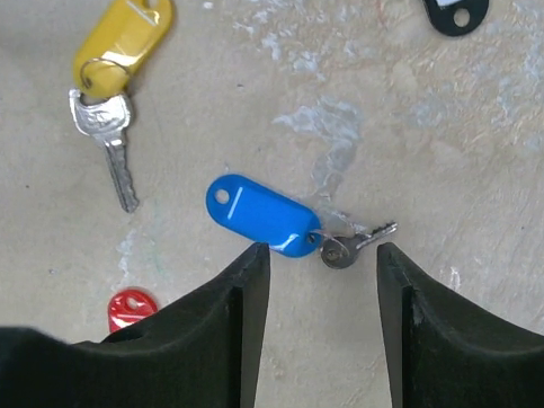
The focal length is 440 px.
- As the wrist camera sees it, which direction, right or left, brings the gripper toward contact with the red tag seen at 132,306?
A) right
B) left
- B
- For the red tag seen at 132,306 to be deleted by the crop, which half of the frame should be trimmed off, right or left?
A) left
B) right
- A
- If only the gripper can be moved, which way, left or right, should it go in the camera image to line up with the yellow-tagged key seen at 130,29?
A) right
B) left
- B
